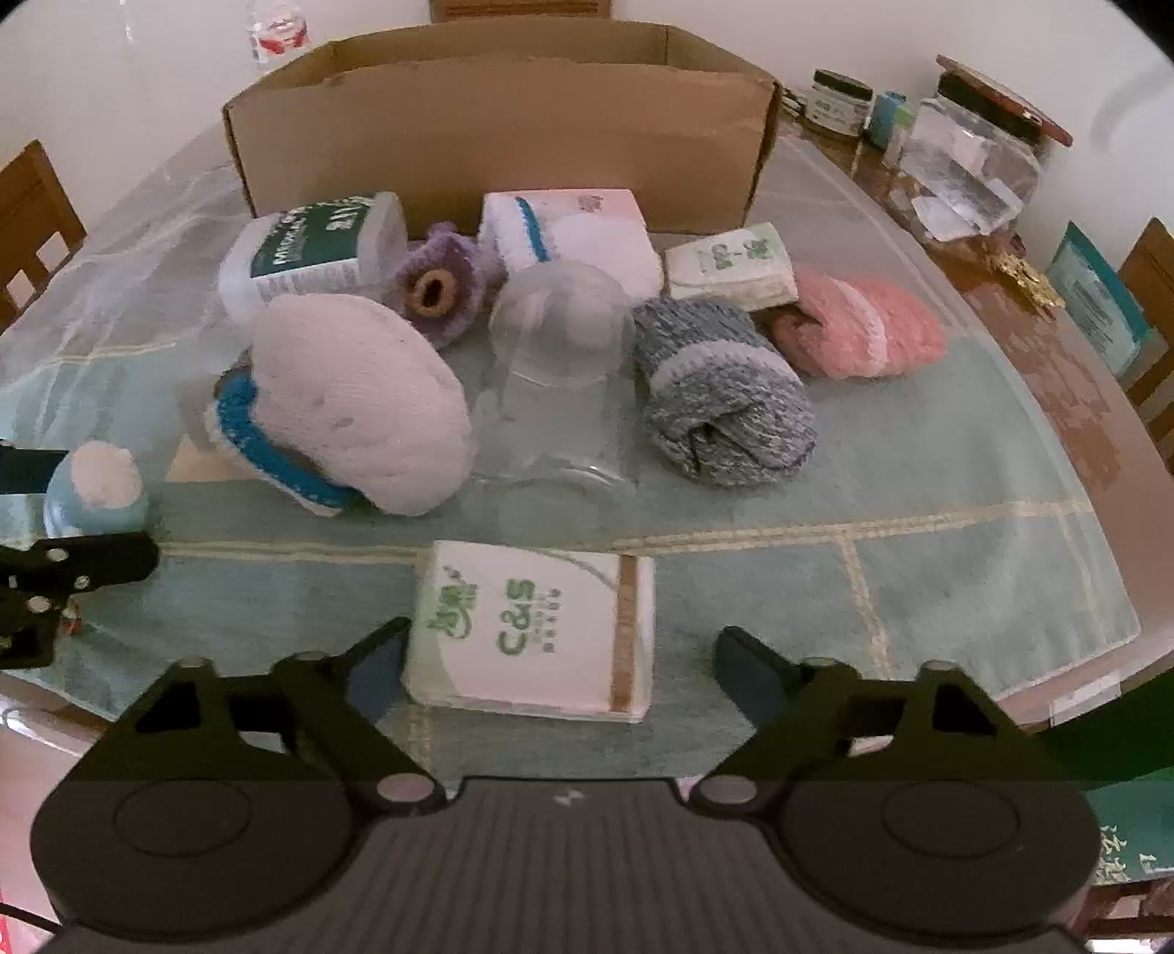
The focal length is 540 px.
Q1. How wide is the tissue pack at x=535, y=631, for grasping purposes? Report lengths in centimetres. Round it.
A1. 4 cm.

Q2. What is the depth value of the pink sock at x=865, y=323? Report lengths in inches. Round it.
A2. 7 in.

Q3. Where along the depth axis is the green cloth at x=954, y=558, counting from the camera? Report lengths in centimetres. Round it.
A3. 17 cm.

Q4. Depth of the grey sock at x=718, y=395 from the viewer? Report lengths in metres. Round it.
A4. 0.16 m.

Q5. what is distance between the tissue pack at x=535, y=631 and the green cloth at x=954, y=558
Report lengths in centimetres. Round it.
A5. 16 cm.

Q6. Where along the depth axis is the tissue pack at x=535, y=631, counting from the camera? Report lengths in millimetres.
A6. 126 mm.

